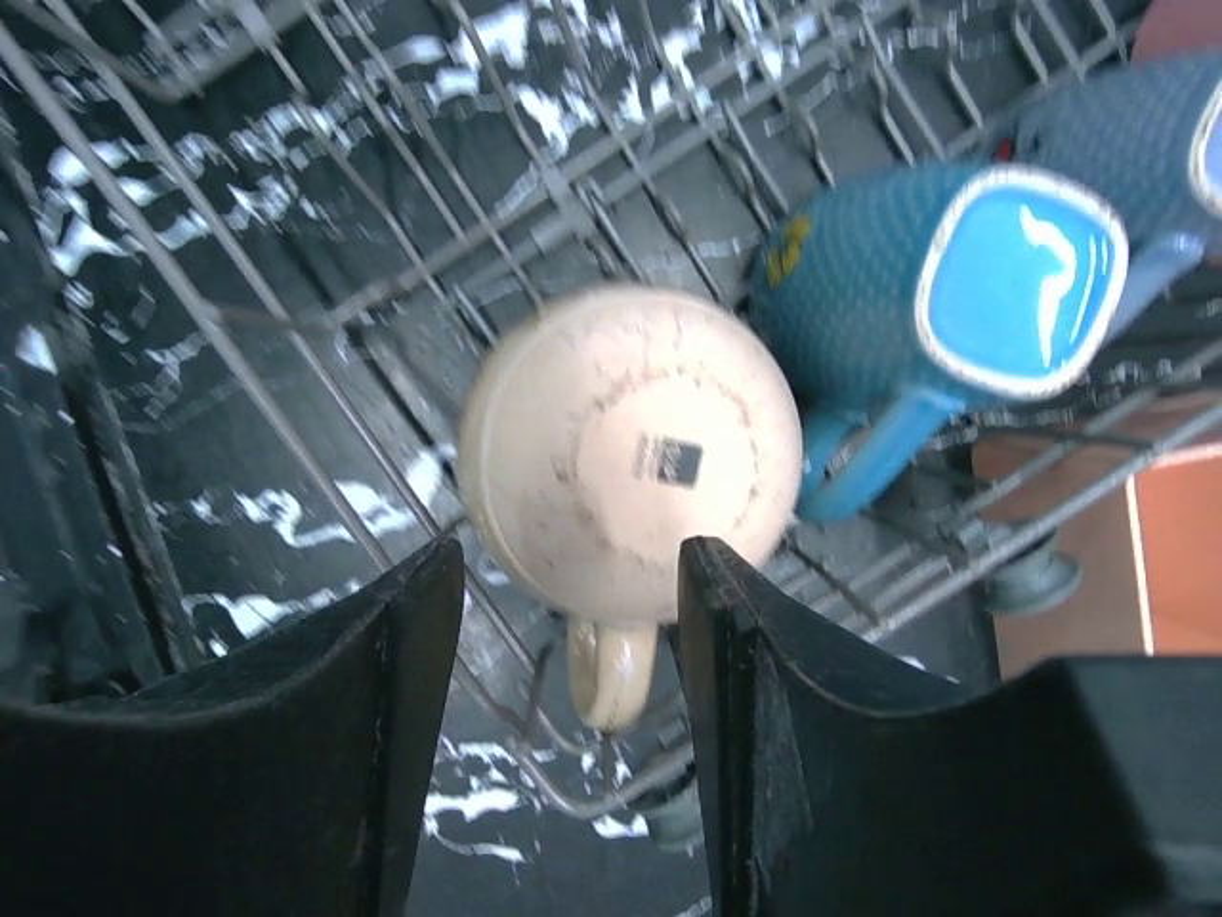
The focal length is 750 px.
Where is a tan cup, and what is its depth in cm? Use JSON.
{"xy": [631, 421], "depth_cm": 18.3}
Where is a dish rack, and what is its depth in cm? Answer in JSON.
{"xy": [770, 100], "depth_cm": 27.6}
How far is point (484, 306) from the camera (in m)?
0.281
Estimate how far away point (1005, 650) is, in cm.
29.4
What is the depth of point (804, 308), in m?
0.219
